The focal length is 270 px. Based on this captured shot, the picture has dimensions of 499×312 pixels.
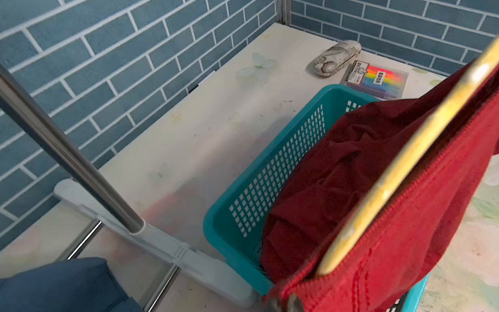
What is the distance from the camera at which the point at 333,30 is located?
2.611 feet

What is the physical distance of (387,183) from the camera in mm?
85

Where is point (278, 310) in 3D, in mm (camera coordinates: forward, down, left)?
(85, 44, -10)

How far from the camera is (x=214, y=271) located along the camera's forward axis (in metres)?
0.39

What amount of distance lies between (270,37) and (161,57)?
1.099ft

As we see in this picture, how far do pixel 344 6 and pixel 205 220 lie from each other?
2.239 feet

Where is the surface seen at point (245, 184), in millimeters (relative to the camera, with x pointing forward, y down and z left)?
(392, 38, 3)

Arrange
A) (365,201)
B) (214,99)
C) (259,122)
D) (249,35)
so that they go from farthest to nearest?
(249,35), (214,99), (259,122), (365,201)

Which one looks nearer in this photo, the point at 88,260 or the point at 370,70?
the point at 88,260

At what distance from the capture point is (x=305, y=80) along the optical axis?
0.67 metres

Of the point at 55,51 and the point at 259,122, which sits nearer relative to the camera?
the point at 55,51

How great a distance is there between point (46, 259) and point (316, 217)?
434 millimetres

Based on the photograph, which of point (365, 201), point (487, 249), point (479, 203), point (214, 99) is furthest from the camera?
point (214, 99)

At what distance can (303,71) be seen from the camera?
687mm

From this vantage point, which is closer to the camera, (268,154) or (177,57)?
(268,154)

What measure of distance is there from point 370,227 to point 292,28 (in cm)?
82.0

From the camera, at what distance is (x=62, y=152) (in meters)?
0.30

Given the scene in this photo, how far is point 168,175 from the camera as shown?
1.783ft

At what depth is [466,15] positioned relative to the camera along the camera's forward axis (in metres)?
0.56

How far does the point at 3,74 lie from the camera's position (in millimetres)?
237

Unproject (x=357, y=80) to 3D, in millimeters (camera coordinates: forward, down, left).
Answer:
(624, -172, -263)

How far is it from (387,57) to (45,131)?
2.616 feet

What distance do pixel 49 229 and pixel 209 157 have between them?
28.6 cm
